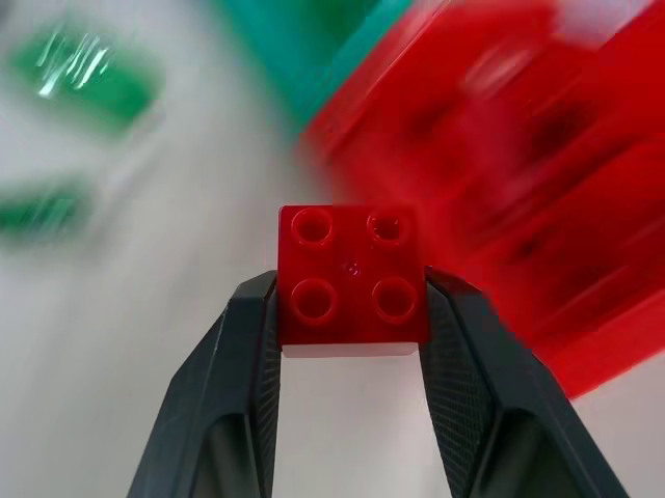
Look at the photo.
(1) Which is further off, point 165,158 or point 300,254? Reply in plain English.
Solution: Farther: point 165,158
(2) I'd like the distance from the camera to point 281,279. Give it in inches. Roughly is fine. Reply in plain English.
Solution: 3 inches from the camera.
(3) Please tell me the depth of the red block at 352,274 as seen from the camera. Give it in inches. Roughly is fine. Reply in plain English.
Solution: I'd say 3 inches.
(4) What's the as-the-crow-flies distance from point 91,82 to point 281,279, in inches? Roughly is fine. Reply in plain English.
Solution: Roughly 7 inches in a straight line.
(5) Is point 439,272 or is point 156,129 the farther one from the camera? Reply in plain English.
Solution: Point 156,129 is the farther one.
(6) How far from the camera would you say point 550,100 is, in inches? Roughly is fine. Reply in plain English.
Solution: About 7 inches from the camera.
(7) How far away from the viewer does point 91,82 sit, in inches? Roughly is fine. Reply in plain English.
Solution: It's 8 inches away.
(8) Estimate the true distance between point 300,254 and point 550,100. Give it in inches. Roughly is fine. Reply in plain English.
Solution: Close to 6 inches.
